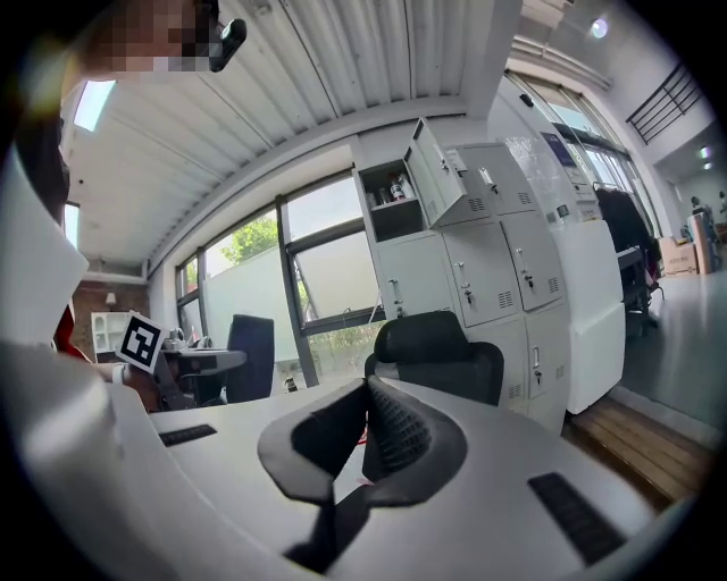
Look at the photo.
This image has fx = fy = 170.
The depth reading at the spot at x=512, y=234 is 0.63 m.
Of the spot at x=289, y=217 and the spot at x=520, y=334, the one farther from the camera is the spot at x=289, y=217.
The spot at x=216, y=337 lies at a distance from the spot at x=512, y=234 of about 3.25 m.
